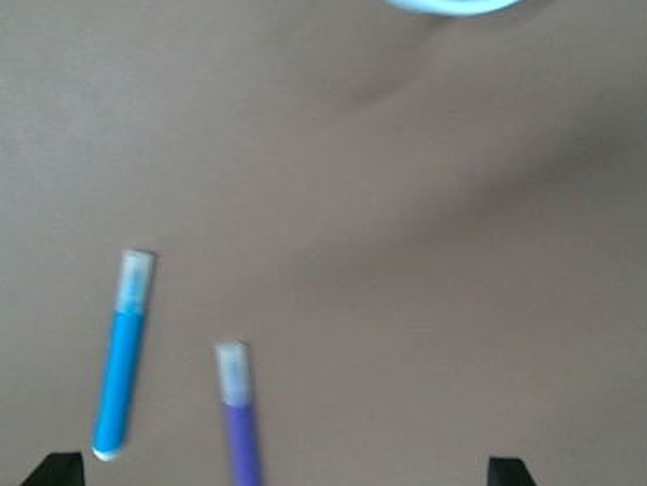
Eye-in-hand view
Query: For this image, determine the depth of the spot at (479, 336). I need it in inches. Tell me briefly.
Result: The depth is 16.2 inches.
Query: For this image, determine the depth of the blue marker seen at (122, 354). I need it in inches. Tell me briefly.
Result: The depth is 16.1 inches.
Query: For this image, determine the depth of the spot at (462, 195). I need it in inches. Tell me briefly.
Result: The depth is 15.3 inches.
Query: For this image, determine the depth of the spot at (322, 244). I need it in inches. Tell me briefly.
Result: The depth is 15.7 inches.
